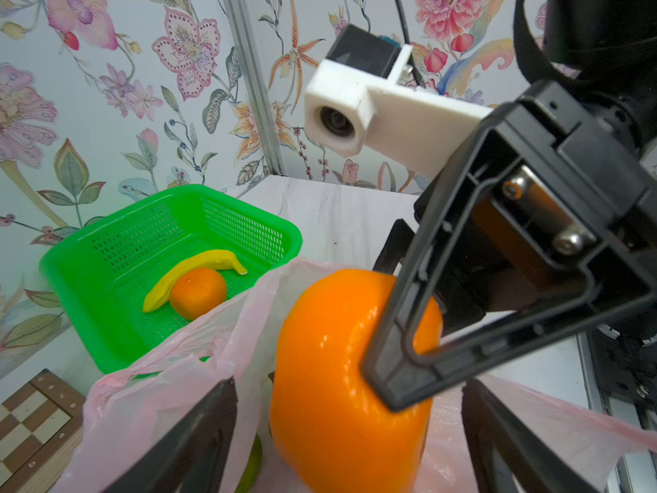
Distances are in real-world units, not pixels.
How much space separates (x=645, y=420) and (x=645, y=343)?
0.275 feet

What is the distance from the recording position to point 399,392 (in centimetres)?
7.4

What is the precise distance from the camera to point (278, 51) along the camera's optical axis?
676 millimetres

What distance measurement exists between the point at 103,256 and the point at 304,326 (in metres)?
0.582

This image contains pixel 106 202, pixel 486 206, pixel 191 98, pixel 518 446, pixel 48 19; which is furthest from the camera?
pixel 191 98

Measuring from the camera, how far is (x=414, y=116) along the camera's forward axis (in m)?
0.120

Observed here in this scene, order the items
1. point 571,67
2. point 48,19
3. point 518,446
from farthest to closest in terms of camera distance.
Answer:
point 48,19 > point 571,67 > point 518,446

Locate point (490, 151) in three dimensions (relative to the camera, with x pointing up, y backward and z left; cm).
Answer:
(2.7, -7.9, -4.9)

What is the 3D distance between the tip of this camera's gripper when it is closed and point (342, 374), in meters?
0.023

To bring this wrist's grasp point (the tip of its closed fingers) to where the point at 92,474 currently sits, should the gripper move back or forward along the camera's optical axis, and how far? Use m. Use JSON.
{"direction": "forward", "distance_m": 0.053}

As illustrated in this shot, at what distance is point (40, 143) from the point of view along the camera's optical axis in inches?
17.97

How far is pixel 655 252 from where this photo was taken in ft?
0.245

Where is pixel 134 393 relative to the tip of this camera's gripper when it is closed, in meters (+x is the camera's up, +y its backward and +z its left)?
(-0.029, -0.074, 0.116)

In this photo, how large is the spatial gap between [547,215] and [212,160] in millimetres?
752

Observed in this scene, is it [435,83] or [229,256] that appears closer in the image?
[229,256]

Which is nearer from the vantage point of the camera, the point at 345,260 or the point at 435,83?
the point at 345,260

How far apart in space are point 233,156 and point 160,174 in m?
0.195

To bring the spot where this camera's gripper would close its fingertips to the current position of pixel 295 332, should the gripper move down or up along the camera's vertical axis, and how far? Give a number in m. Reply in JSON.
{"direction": "up", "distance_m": 0.023}

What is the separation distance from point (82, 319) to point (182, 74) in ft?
1.625

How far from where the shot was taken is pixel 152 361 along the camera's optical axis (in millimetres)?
221

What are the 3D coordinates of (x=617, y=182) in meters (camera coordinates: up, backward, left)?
(0.018, -0.075, -0.086)

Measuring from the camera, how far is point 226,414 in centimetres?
9.3

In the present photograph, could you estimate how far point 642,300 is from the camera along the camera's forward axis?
6.8 cm

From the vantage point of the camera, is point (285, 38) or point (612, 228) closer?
point (612, 228)

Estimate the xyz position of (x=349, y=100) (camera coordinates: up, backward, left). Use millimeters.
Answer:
(59, -118, -10)

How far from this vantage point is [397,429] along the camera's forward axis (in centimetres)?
7.3

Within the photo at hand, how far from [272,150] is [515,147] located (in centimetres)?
83.6
